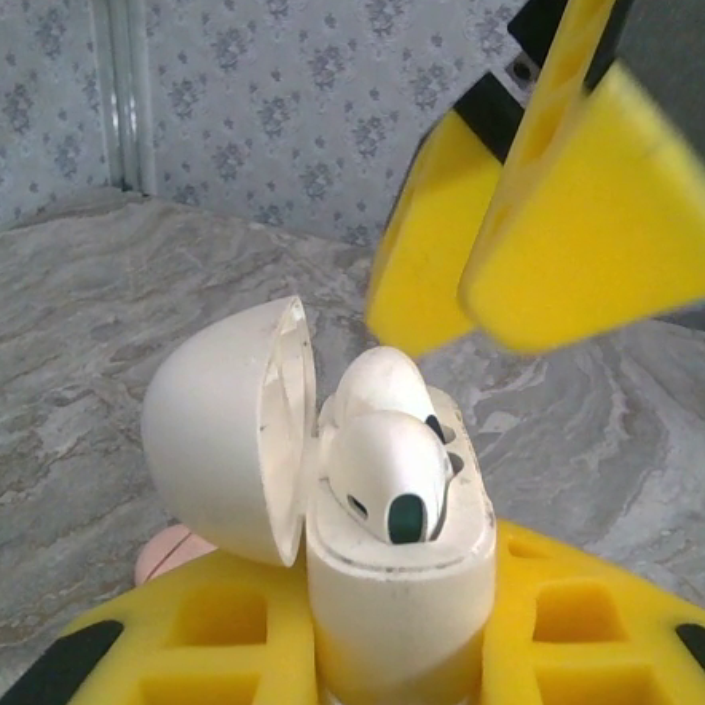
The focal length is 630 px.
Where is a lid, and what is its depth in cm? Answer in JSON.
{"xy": [228, 407], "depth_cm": 6.0}
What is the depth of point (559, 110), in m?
0.071
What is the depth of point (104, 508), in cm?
35.0
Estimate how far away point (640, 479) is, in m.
0.431
